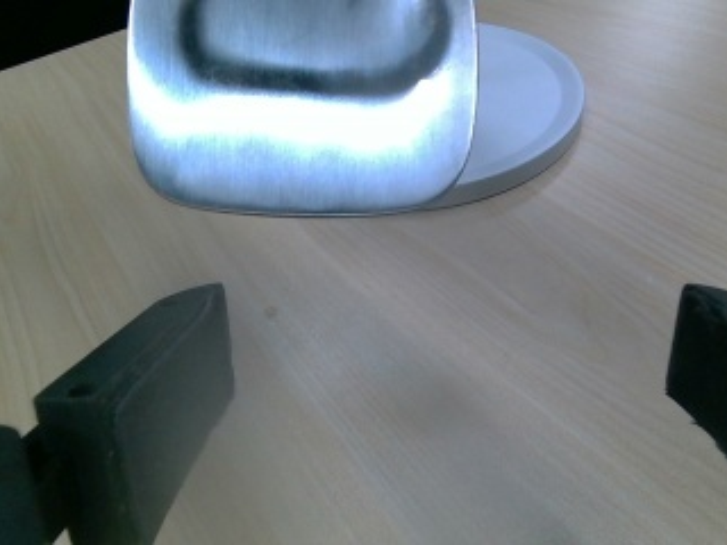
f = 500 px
What's the depth to the point at (351, 384) (cm)? Reply in plain English.
=> The z-distance from the camera to the point at (351, 384) is 18.8 cm.
Camera distance of the point at (103, 214) (cm)? Reply in plain English.
=> Judging by eye, the point at (103, 214) is 28.8 cm from the camera.
Tell me the distance from the viewpoint to the point at (539, 39). I need it in cm. Reply in plain English.
=> From the viewpoint of this photo, the point at (539, 39) is 36.0 cm away.
